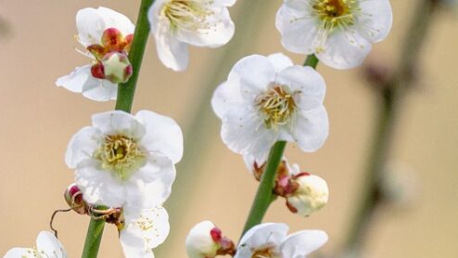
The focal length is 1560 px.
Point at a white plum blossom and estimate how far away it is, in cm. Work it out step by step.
Location: (271, 107)
Edges: (213, 110), (323, 104)
Apparent size = sqrt((323 - 213)^2 + (110 - 104)^2) = 110 px
Actual size: about 2.6 cm
Depth = focal length * actual size / apparent size = 1560 * 2.6 / 110 = 36.9 cm
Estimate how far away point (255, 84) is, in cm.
36.6
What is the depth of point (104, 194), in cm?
36.1
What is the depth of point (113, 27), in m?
0.368
